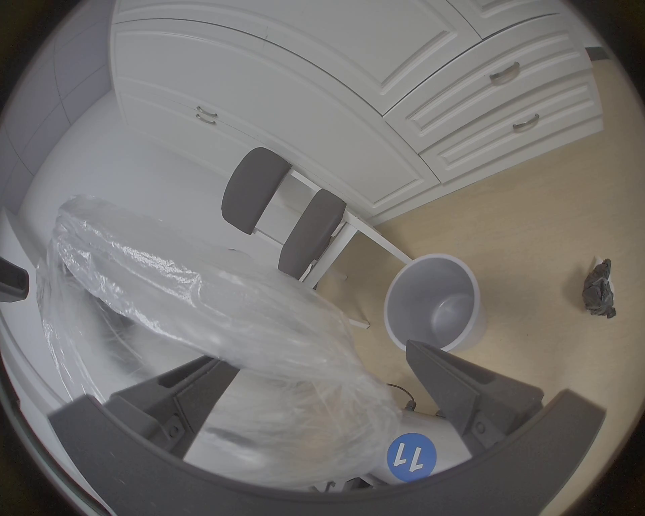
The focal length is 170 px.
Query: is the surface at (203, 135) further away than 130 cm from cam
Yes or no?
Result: No
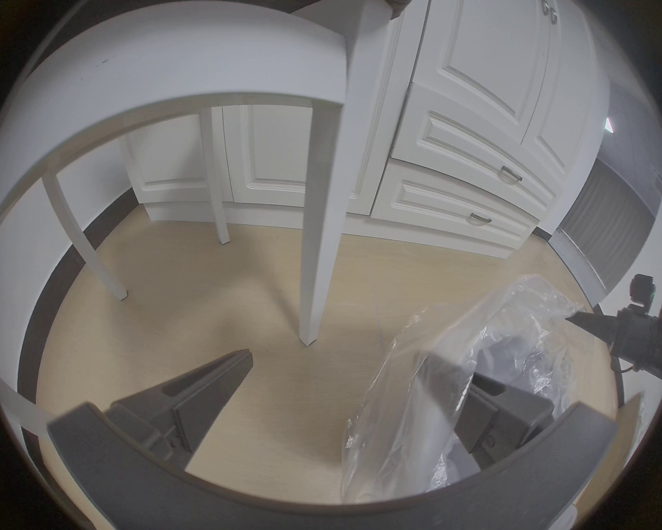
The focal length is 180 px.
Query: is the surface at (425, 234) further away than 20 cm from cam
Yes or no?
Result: Yes
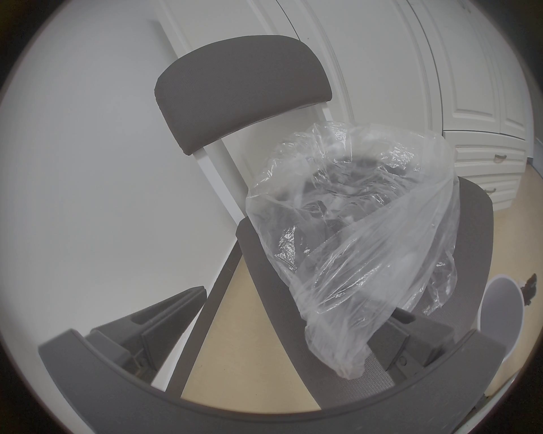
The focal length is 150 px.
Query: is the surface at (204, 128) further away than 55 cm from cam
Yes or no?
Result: No
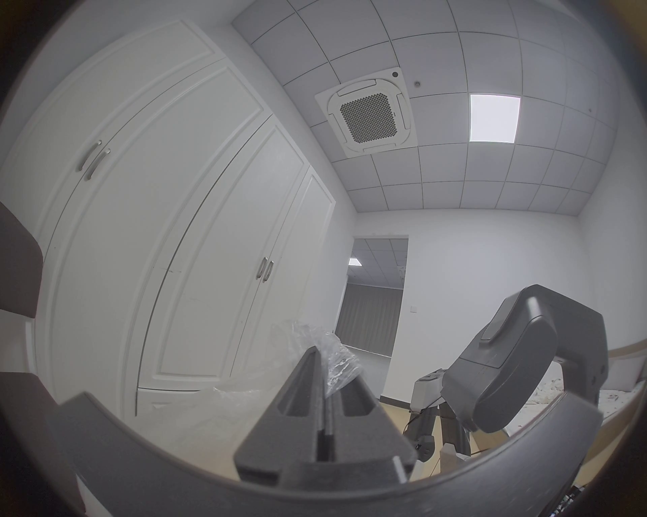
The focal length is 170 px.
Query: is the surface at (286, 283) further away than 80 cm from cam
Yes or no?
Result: Yes
